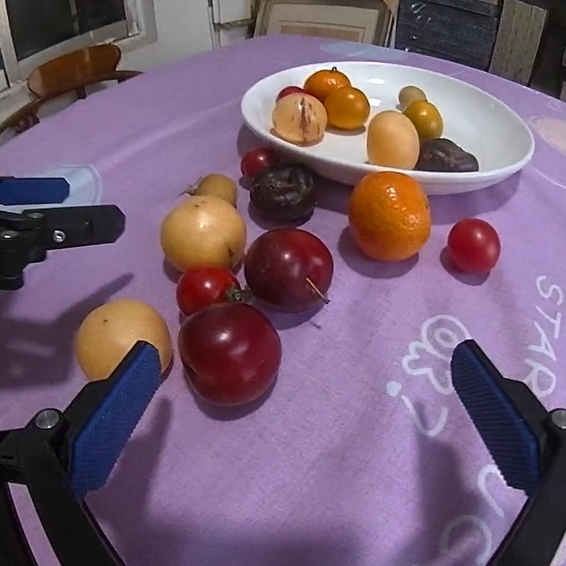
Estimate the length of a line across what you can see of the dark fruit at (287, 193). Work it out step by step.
Real span ≈ 4.0 cm
Opposite edges: (250, 195), (315, 192)
Span in pixels = √((315 − 250)² + (195 − 192)²) = 65 px
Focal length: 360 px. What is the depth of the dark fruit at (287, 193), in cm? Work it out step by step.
Distance from the camera = focal length × real span / span in pixels = 360 × 4.0 / 65 = 22.2 cm
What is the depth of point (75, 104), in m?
0.44
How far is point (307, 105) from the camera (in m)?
0.26
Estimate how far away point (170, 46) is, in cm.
123.8
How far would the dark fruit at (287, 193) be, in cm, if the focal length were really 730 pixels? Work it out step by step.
Distance from the camera = focal length × real span / span in pixels = 730 × 4.0 / 65 = 44.9 cm
